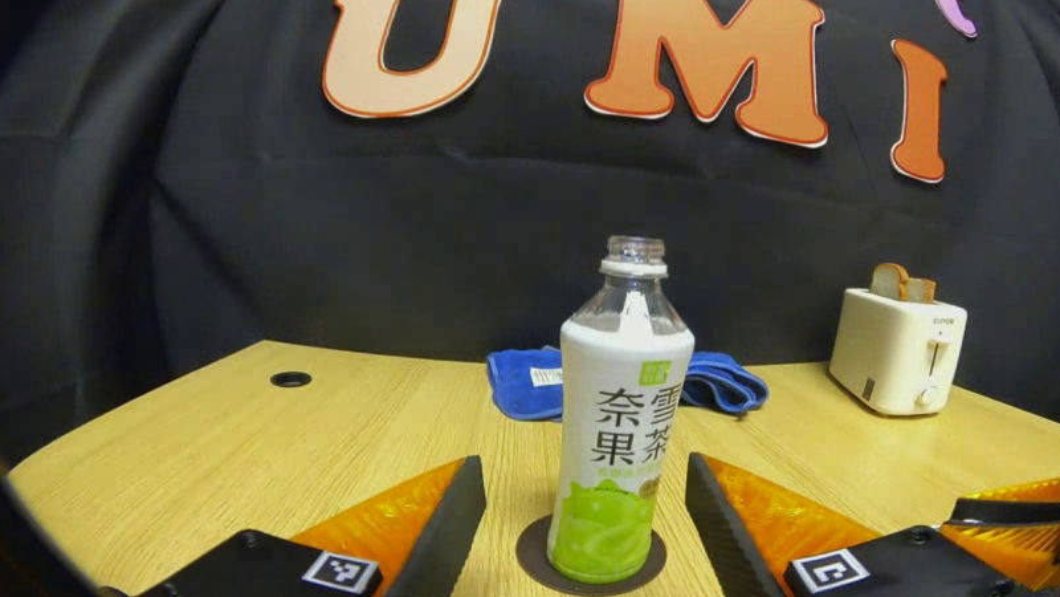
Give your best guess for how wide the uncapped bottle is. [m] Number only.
0.05
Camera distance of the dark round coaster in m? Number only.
0.20
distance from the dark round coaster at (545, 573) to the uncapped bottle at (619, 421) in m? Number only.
0.15
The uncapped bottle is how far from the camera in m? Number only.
0.17
